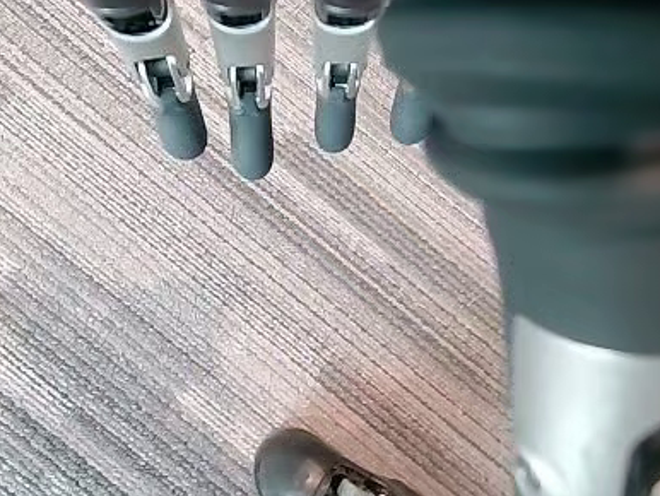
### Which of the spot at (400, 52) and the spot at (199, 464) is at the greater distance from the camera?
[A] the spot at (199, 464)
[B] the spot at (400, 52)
A

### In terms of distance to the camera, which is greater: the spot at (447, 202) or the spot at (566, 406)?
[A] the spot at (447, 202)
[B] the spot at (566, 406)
A

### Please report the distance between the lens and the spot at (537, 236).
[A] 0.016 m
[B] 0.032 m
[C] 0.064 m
C

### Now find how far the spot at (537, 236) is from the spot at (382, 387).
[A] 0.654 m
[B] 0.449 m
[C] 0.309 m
B

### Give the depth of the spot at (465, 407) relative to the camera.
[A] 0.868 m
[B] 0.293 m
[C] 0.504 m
C

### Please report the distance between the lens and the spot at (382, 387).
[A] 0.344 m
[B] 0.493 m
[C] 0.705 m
B

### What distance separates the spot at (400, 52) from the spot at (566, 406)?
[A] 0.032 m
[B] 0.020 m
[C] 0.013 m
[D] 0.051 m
D

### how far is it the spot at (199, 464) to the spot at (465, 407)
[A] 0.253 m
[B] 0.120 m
A

